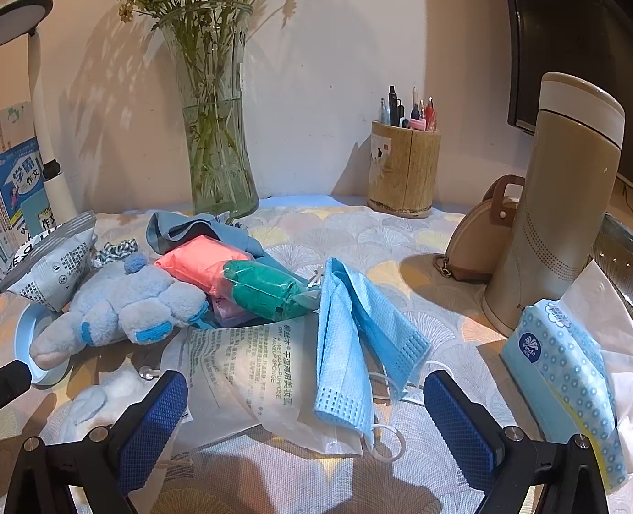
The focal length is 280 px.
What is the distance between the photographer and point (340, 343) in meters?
0.116

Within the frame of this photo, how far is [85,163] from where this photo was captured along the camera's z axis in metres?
0.369

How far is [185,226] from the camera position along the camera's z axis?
19.5 centimetres

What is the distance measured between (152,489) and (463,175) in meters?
0.510

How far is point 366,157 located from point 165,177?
0.318 metres

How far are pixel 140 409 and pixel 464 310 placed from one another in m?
0.217

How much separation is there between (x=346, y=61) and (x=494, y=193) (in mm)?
265

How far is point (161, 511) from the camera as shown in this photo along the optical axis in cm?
7.7

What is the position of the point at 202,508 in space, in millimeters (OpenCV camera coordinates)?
(-52, 115, 84)

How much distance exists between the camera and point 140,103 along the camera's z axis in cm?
33.1

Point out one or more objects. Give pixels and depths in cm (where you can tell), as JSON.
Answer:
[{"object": "tissue pack", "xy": [565, 380]}, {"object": "white sponge packet", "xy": [250, 370], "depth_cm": 11.6}, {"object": "grey-blue plush toy", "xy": [126, 302], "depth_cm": 12.7}, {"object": "small bag", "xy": [474, 242], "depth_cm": 21.3}, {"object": "pen holder", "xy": [403, 169], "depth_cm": 31.5}, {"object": "tan flask", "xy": [552, 205]}]

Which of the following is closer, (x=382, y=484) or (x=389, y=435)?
(x=382, y=484)

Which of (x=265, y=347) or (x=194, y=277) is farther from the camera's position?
(x=194, y=277)

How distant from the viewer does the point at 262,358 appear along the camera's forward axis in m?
0.121

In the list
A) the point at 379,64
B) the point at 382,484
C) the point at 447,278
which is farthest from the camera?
the point at 379,64

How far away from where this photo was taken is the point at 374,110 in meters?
0.355

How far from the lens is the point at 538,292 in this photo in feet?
0.495

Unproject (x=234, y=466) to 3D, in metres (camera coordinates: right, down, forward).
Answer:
(-0.039, 0.101, 0.106)
